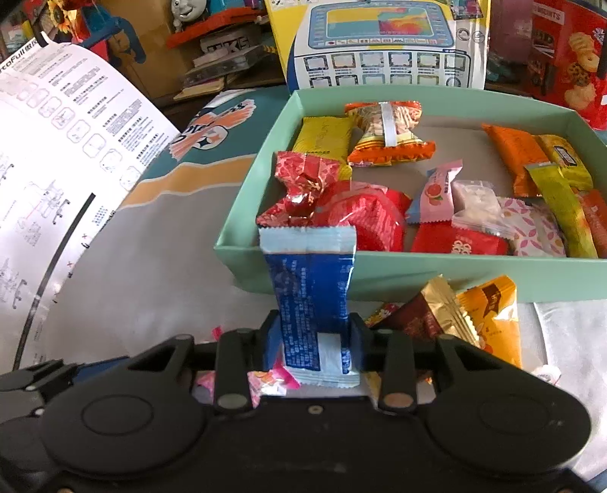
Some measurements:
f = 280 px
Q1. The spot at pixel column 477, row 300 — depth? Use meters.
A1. 0.146m

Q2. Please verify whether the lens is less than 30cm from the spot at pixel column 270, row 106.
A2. no

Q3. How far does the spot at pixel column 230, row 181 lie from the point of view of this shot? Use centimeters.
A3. 30.5cm

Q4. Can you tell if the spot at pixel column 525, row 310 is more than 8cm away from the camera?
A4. yes

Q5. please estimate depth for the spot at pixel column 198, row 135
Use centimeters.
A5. 41.6cm

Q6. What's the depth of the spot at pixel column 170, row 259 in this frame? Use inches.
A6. 9.9in

